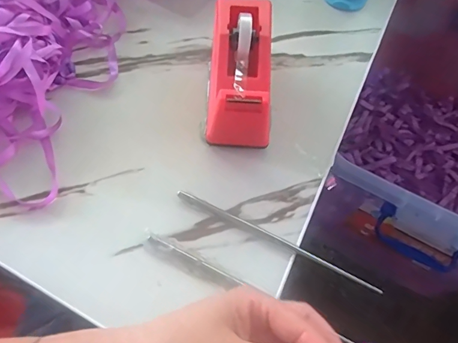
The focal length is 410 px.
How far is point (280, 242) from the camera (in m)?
0.35
